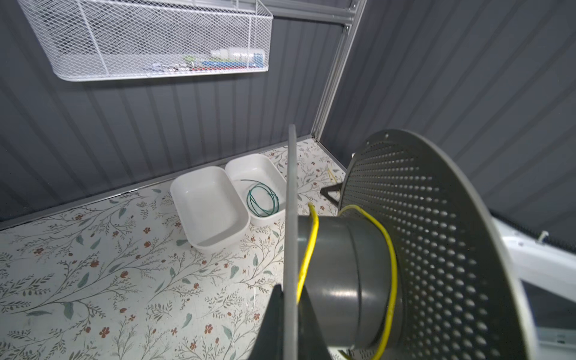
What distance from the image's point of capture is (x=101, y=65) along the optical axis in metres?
0.333

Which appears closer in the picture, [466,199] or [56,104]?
[466,199]

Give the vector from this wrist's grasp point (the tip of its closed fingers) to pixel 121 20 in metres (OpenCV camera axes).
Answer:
(-0.259, -0.284, 0.222)

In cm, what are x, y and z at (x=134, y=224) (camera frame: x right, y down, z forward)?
(-41.7, 11.2, 54.9)

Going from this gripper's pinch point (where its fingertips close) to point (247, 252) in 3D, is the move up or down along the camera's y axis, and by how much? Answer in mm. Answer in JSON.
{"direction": "down", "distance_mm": 136}

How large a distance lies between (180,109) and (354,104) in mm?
621

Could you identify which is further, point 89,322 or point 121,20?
point 89,322

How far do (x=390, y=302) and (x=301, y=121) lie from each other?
2.849 feet

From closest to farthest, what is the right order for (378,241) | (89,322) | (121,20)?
(378,241), (121,20), (89,322)

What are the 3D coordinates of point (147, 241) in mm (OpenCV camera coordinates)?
(-369, 149, 528)

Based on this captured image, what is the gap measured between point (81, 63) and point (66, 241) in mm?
416

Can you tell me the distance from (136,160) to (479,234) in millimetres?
754

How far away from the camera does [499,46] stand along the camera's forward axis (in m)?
0.451

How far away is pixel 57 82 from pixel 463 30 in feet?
2.993

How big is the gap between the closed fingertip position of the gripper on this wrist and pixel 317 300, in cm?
2.1

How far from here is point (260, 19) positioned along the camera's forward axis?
42.4 centimetres

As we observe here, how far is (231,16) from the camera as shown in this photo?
391mm

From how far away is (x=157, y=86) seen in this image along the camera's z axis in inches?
20.22

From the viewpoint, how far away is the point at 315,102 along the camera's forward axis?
2.918ft

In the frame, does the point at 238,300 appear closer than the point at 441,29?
Yes

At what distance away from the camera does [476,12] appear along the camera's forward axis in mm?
466

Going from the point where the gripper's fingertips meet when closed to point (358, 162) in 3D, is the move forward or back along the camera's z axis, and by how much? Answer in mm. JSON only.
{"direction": "forward", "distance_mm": 83}

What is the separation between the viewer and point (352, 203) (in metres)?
0.185

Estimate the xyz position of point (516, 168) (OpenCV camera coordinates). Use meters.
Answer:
(0.551, -0.026, 0.487)

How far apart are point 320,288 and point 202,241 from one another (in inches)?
20.41

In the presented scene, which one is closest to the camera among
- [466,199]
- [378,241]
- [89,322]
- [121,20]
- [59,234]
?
[466,199]

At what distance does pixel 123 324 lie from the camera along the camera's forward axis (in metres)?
0.416
